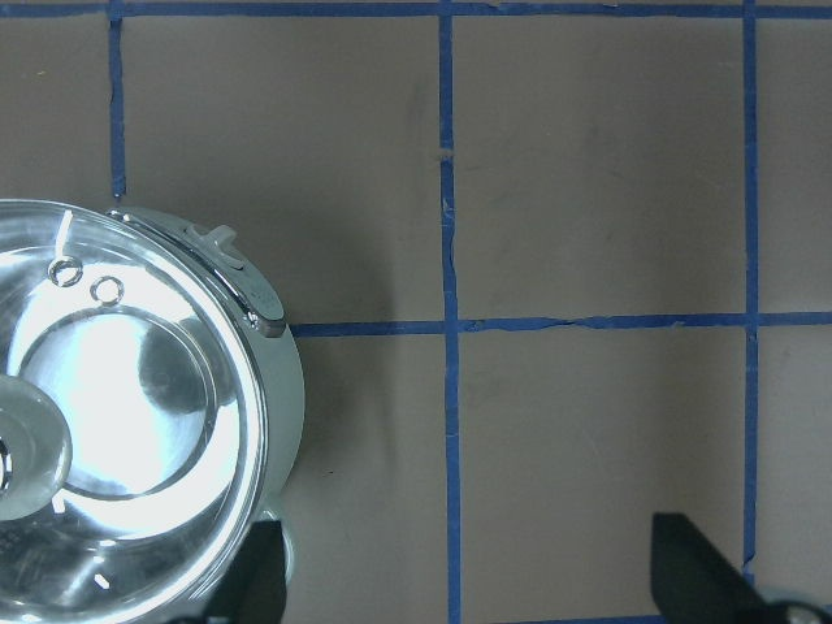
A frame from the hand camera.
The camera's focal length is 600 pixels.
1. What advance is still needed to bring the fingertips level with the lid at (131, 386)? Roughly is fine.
approx. 25 centimeters
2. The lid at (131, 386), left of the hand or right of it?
left
